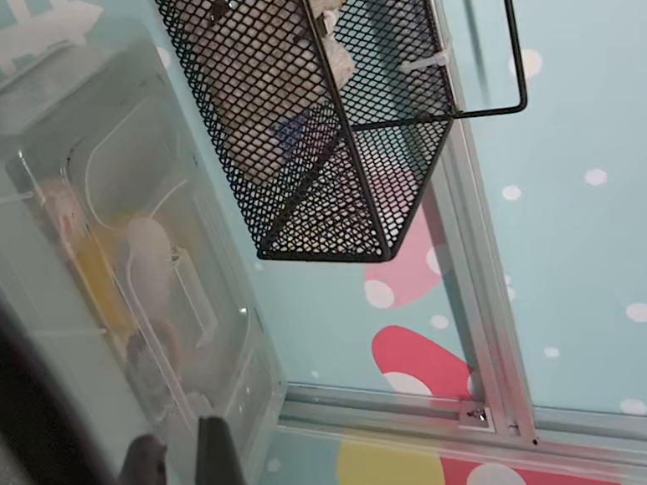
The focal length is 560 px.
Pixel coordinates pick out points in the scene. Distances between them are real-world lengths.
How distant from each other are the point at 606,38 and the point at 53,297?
406 mm

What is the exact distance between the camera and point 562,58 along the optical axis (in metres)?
0.43

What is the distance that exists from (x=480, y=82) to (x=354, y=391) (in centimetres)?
33.7

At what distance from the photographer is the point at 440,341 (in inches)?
23.16

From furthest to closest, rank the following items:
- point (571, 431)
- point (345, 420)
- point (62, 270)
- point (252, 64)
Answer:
point (345, 420)
point (571, 431)
point (62, 270)
point (252, 64)

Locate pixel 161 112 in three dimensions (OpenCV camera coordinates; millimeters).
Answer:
(-133, -100, 441)

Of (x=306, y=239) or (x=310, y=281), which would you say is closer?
(x=306, y=239)

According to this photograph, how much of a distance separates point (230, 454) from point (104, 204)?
1.060ft

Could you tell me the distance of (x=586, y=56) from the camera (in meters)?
0.42

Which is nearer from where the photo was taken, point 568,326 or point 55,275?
point 55,275

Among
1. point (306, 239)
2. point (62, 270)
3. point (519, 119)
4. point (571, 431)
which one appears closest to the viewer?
point (306, 239)

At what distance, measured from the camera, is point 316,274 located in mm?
581

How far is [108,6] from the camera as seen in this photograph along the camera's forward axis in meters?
0.46

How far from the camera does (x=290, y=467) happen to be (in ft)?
2.08

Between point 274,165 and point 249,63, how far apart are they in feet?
0.18

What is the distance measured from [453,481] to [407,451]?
0.05m

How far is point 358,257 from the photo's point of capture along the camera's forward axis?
1.069 feet

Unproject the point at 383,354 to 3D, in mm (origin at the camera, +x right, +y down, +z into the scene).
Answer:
(50, 101, 618)

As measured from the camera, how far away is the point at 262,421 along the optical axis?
58.5 centimetres

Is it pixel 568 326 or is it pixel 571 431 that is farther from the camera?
pixel 571 431

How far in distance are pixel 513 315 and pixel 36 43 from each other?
49.6 centimetres

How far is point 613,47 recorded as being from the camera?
41.9cm

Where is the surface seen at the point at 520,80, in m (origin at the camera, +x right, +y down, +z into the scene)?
(0.115, -0.096, 0.383)
